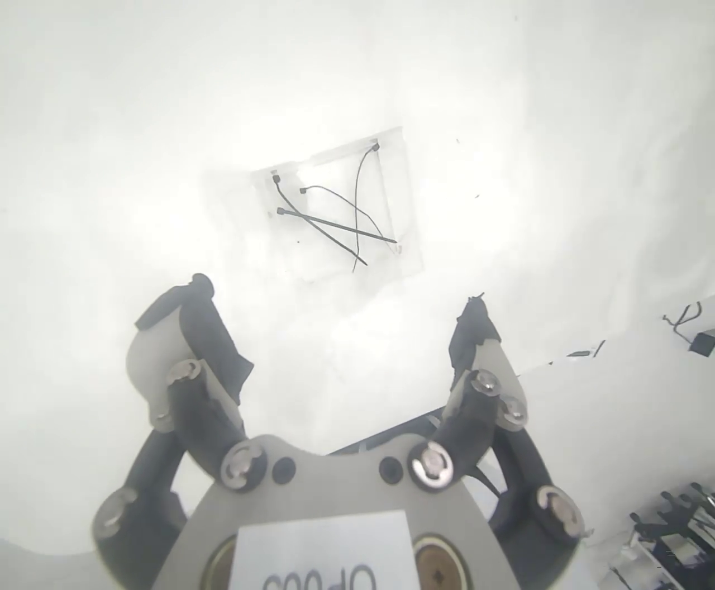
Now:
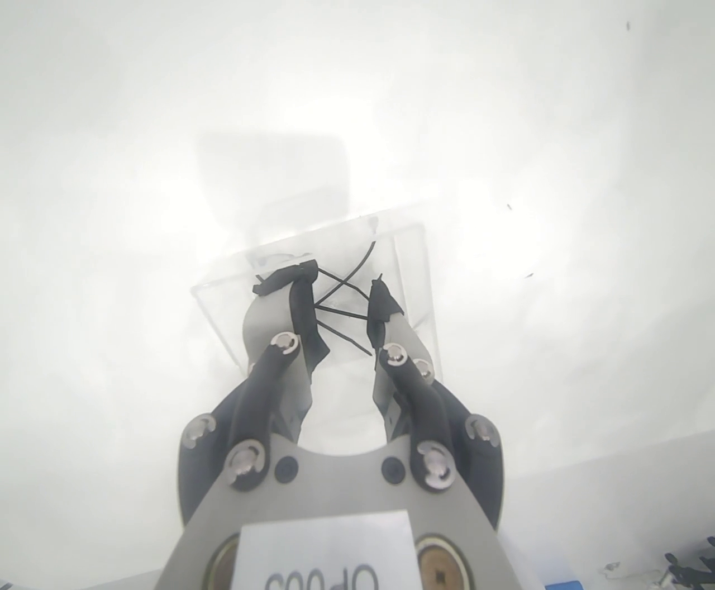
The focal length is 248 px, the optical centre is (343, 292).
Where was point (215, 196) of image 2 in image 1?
[241, 119]
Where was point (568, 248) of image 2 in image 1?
[505, 170]
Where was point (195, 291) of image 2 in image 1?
[221, 205]
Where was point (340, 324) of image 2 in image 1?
[339, 235]
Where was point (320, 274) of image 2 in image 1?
[321, 190]
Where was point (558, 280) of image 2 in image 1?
[501, 197]
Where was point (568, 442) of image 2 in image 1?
[524, 348]
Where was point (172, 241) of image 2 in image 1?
[204, 158]
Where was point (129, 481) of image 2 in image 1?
hidden
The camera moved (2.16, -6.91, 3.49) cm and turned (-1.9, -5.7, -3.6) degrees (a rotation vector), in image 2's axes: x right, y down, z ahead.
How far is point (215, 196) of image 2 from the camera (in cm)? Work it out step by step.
Match in image 1: (241, 119)
Lens distortion: small
Corrected for the turn = (241, 119) rotated by (1.9, 5.7, 3.6) degrees = (278, 107)
Parallax in y = 107 - 196 = -89 px
Pixels from centre = 107 - 292 = -185 px
Depth = (focal length * move down - pixels from centre * move ahead) / parallax = (248 * (-6.91) - (-185) * 3.49) / (-89) = (-1713.68 - (-645.65)) / (-89) = -1068.03 / (-89) = 12.0 cm
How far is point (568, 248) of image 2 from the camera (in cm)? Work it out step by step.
Match in image 1: (505, 170)
Lens distortion: small
Corrected for the turn = (505, 170) rotated by (1.9, 5.7, 3.6) degrees = (555, 162)
Parallax in y = 162 - 248 = -86 px
Pixels from centre = 162 - 292 = -130 px
Depth = (focal length * move down - pixels from centre * move ahead) / parallax = (248 * (-6.91) - (-130) * 3.49) / (-86) = (-1713.68 - (-453.7)) / (-86) = -1259.98 / (-86) = 14.7 cm
